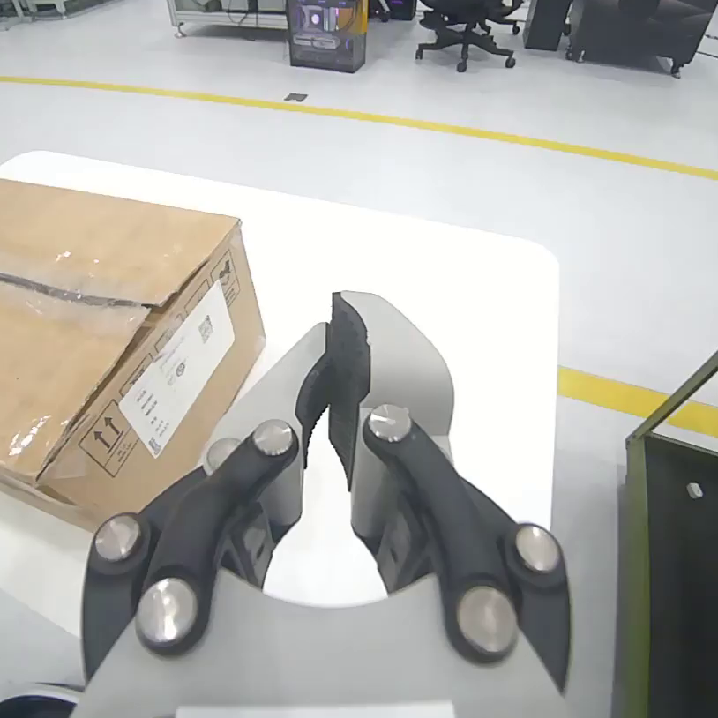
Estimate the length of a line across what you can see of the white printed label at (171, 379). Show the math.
Real size ≈ 12.7 cm
Opposite edges: (137, 432), (224, 299)
Apparent size = √((224 − 137)² + (432 − 299)²) = 159 px
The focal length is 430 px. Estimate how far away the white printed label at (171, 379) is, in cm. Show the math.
Distance = focal length × real size / apparent size = 430 × 12.7 / 159 = 34.3 cm
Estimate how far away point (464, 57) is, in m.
2.668
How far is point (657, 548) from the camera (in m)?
0.774
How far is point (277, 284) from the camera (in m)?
0.549
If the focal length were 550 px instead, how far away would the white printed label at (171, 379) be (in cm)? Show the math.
Distance = focal length × real size / apparent size = 550 × 12.7 / 159 = 43.9 cm
